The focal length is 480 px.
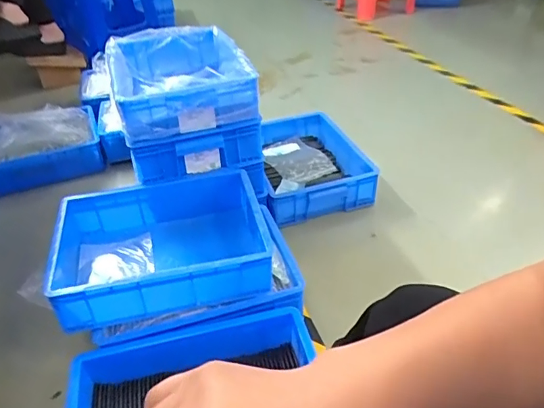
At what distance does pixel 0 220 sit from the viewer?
1426 millimetres

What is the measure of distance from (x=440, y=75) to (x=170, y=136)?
1.812 metres

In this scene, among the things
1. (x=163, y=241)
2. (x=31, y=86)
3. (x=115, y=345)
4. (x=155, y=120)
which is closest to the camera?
(x=115, y=345)

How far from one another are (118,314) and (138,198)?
0.308m

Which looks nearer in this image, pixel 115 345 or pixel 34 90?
pixel 115 345

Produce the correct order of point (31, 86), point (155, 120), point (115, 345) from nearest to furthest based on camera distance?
1. point (115, 345)
2. point (155, 120)
3. point (31, 86)

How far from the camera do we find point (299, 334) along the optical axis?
2.971 feet

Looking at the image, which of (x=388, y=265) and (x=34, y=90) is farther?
(x=34, y=90)

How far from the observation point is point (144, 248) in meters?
1.074

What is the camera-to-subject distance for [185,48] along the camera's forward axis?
1.454m

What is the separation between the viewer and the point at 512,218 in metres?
1.406

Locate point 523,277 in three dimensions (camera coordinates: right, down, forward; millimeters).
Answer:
(182, 53, 346)

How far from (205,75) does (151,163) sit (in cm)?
42.0

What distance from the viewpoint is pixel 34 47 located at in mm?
2482

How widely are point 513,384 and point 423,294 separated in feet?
0.457

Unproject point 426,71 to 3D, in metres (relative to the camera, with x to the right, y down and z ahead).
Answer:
(0.810, -0.695, 2.512)

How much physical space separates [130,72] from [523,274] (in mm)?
1219

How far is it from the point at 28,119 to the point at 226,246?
2.839 feet

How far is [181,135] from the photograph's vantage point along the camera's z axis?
3.532 feet

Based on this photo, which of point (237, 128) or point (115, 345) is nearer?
point (115, 345)

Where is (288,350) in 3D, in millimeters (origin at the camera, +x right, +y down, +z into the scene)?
(32, 281, 917)

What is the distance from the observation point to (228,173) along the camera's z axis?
112.9 cm

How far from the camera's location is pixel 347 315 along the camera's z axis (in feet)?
3.787
